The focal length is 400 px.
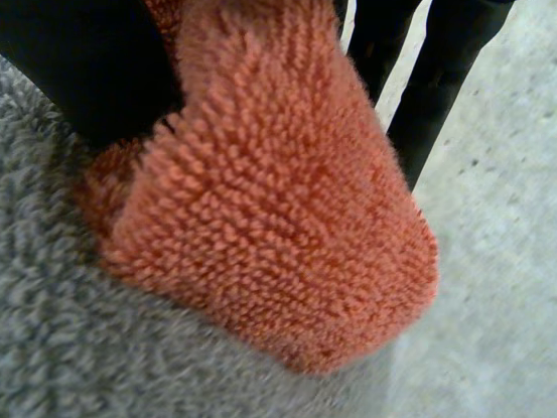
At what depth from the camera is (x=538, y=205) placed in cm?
48.3

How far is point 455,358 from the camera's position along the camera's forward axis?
46.7 cm

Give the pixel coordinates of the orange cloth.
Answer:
(277, 202)

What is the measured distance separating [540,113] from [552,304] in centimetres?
23.2

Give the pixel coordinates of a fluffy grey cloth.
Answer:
(24, 363)

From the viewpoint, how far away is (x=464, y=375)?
0.463 m

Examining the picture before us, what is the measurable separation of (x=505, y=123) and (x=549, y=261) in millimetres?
174

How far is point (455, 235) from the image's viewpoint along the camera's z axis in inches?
19.15

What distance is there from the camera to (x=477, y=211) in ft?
1.602

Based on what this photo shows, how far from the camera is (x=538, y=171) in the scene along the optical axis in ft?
1.604

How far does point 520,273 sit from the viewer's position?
474 mm

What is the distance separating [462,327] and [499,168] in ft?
0.648

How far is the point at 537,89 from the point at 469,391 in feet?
1.236

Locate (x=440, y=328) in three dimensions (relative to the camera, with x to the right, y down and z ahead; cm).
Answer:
(18.9, 14.0, 47.3)

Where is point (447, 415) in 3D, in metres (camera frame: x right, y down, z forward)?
(0.191, 0.234, 0.459)

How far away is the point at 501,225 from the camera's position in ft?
1.587
